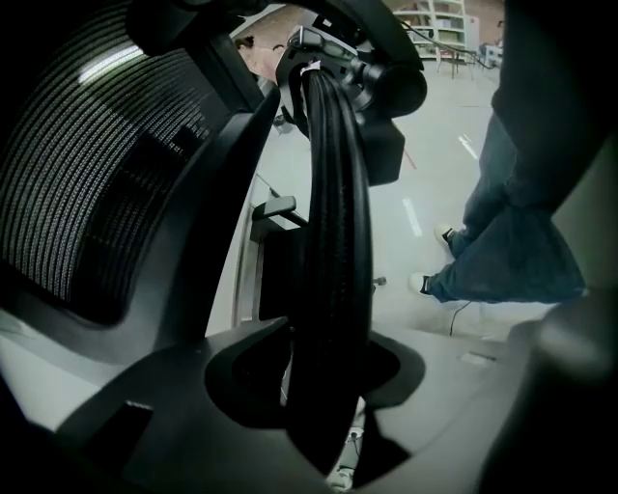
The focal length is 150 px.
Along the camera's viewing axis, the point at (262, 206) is 0.72 m out.
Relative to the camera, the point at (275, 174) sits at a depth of 1.82 m.
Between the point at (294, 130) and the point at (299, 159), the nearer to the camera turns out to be the point at (299, 159).
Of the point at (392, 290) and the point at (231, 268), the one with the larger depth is the point at (392, 290).
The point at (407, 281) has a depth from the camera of 0.85 m.
